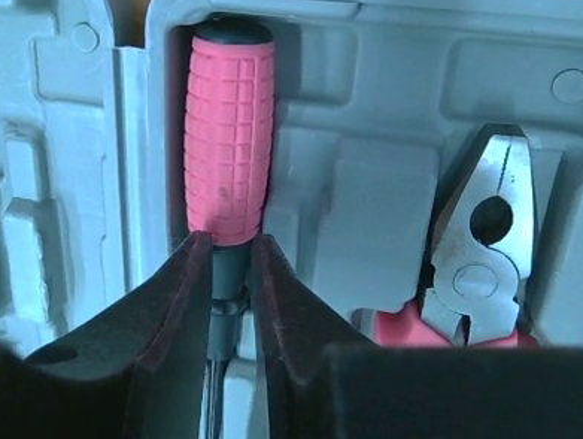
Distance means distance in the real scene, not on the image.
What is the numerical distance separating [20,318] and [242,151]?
116 millimetres

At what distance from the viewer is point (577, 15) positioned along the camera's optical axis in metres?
0.11

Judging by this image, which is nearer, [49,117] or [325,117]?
[325,117]

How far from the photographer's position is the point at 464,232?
0.14m

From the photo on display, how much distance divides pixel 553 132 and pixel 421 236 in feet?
0.13

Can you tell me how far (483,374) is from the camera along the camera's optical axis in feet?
0.11

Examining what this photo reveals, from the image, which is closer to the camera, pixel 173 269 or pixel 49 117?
pixel 173 269

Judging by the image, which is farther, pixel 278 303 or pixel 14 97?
pixel 14 97

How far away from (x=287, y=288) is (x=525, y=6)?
7.2 cm

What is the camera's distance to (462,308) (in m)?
0.15

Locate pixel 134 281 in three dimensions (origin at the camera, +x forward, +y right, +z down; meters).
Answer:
(0.166, -0.045, 0.018)

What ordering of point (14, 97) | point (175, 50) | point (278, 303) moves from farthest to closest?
point (14, 97) > point (175, 50) > point (278, 303)

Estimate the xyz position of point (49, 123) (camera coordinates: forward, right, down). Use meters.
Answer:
(0.167, -0.072, -0.029)

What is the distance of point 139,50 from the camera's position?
13.4 centimetres

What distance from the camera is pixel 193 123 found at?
0.458 ft

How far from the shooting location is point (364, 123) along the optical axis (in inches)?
5.69

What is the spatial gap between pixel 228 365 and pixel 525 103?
114 mm

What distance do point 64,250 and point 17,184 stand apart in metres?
0.03

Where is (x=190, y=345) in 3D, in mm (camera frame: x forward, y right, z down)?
(102, -18, 22)

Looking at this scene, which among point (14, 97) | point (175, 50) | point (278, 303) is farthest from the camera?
point (14, 97)

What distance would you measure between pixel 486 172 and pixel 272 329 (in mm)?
71

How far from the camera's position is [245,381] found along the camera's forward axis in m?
0.19

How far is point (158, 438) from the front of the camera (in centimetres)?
7.2
